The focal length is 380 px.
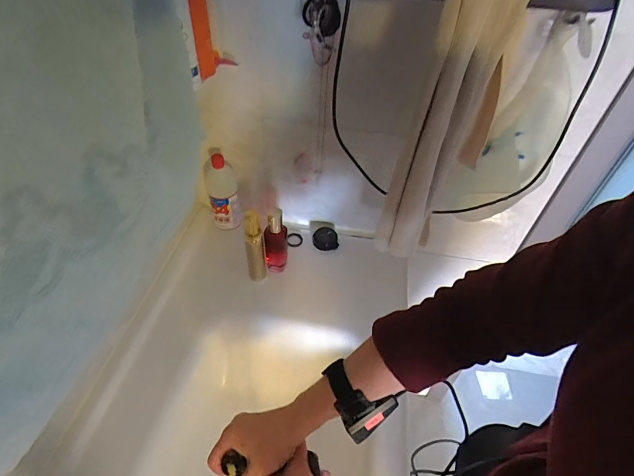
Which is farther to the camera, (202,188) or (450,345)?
(202,188)

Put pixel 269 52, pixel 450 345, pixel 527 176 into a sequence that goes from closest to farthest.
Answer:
pixel 450 345 → pixel 269 52 → pixel 527 176

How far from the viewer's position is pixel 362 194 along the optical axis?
2.659 feet

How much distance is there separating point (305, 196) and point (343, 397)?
500 mm

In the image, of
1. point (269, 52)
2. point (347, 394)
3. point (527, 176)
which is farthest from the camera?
point (527, 176)

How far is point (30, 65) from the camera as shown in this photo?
253mm

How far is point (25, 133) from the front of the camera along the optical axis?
0.835 feet

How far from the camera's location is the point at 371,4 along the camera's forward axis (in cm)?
51.5

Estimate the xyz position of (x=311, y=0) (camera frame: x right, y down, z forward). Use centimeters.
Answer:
(-0.8, -34.0, 54.5)

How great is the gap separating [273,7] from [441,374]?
1.865 ft

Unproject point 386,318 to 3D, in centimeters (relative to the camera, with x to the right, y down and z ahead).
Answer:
(7.9, 9.2, 43.3)

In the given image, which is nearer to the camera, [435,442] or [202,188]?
[435,442]

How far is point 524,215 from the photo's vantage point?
78.3cm

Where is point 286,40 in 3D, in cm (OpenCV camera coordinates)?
(-5.1, -32.3, 62.1)

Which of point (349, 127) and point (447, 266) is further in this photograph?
point (447, 266)

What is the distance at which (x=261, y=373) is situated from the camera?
2.436 feet

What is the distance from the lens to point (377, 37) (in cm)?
63.2

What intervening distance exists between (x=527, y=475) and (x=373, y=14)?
614mm

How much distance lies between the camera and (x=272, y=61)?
661 mm

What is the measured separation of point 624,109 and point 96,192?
783 mm

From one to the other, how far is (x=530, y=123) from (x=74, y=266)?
0.701 meters

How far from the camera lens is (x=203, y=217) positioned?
2.788 ft

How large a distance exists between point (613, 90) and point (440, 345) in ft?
1.769
